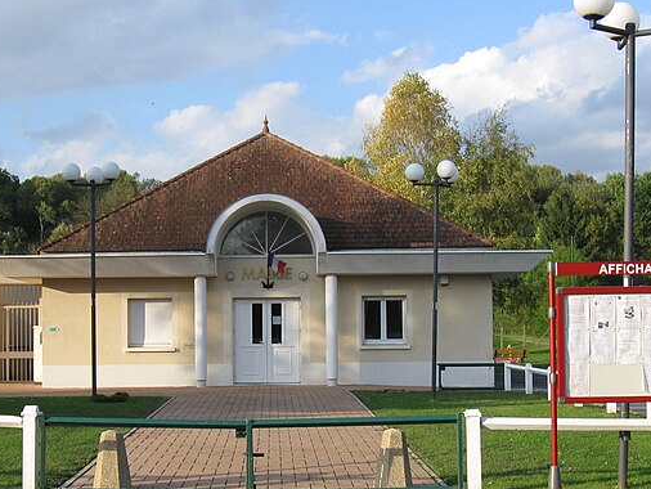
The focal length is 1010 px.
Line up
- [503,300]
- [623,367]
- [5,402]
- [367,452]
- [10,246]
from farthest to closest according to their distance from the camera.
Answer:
1. [10,246]
2. [503,300]
3. [5,402]
4. [367,452]
5. [623,367]

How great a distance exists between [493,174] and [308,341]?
24.0 m

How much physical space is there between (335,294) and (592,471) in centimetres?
1451

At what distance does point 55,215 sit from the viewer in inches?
2802

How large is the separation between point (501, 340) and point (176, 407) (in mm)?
41116

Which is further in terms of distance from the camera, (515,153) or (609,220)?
(609,220)

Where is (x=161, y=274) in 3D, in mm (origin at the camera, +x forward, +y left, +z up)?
(25948, 4220, -778)

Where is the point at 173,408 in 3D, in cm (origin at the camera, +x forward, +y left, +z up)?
(2041, 310, -333)

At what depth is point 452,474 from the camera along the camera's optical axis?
1181 cm

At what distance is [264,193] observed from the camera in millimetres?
26471

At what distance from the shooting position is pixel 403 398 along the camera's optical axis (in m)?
22.5

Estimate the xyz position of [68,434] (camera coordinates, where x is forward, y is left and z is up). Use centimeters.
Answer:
(1540, 395, -292)

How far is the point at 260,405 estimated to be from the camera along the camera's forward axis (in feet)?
68.8

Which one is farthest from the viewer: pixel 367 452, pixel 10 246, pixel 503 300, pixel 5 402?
pixel 10 246

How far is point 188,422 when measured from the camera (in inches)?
388

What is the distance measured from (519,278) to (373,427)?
32379mm

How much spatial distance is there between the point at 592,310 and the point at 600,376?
66 cm

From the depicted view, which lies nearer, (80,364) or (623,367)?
(623,367)

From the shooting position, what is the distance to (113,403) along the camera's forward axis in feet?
70.3

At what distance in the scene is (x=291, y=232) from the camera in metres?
27.0

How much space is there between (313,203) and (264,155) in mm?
2842

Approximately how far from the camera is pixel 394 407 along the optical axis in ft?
66.5

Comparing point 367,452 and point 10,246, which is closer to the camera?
point 367,452
